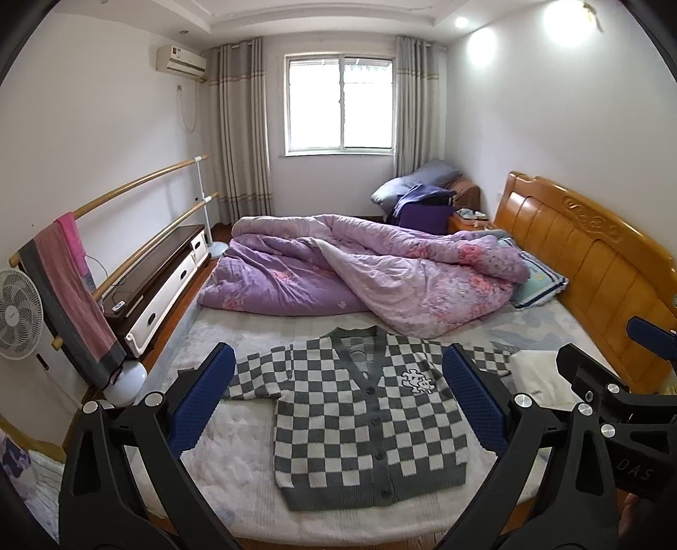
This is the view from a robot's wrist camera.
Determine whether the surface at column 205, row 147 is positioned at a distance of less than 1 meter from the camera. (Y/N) N
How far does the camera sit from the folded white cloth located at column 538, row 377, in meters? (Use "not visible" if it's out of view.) 0.60
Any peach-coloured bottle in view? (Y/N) N
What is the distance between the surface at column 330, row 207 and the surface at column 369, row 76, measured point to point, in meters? 1.85
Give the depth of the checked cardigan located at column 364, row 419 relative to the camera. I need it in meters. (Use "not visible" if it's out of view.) 0.70
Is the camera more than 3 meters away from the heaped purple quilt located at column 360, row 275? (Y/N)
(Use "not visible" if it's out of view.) N
